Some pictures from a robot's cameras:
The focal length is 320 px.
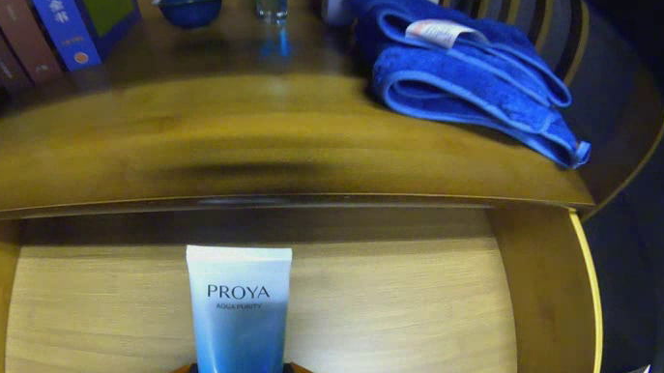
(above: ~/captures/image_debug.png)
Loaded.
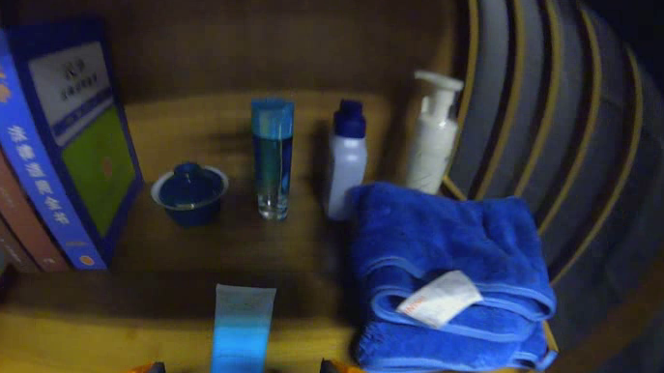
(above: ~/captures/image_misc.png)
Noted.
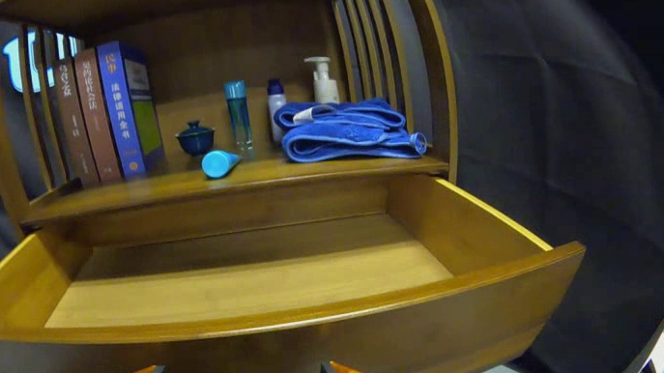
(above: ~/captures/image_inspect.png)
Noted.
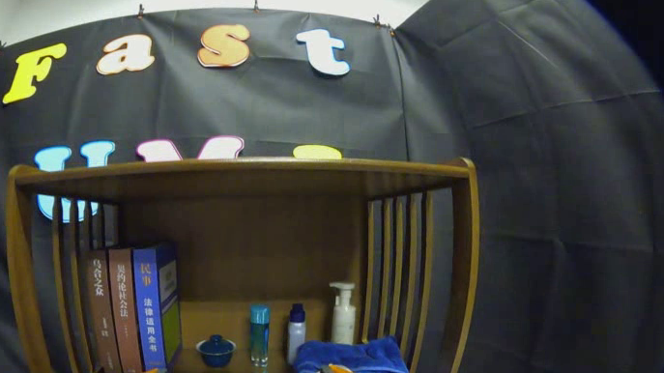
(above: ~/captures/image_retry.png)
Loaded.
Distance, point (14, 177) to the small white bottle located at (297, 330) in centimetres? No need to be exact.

Approximately 53 centimeters

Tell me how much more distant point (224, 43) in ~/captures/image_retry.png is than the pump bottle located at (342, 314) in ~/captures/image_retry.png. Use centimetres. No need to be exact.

Approximately 38 centimeters

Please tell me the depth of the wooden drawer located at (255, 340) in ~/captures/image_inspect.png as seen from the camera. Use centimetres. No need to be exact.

Approximately 12 centimeters

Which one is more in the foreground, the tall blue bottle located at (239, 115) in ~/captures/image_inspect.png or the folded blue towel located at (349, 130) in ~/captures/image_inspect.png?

The folded blue towel

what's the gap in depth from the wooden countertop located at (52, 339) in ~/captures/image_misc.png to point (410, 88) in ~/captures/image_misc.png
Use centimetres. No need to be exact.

Approximately 20 centimeters

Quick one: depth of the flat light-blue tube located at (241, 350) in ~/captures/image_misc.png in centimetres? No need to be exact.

Approximately 18 centimeters

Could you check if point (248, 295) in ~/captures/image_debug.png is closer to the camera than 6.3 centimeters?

No

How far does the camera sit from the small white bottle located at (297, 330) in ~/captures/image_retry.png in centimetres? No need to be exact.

Approximately 50 centimeters

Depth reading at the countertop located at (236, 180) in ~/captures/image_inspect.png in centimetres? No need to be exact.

Approximately 32 centimeters

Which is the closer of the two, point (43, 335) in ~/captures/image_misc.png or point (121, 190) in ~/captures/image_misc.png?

Point (43, 335) in ~/captures/image_misc.png

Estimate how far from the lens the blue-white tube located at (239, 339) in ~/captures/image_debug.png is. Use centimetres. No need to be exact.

Approximately 10 centimeters

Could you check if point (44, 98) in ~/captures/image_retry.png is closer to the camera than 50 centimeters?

No

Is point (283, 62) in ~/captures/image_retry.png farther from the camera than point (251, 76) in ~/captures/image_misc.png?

Yes

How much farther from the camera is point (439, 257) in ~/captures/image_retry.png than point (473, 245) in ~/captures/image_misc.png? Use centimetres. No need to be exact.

68 centimeters

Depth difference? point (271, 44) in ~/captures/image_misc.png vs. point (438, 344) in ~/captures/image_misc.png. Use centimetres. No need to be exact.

Approximately 14 centimeters

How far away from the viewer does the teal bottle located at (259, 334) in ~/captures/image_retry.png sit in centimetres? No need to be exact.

Approximately 49 centimeters

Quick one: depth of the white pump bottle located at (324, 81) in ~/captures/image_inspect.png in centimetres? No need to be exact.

Approximately 55 centimeters

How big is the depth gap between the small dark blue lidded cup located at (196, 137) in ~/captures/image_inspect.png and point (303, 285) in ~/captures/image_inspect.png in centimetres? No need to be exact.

Approximately 17 centimeters

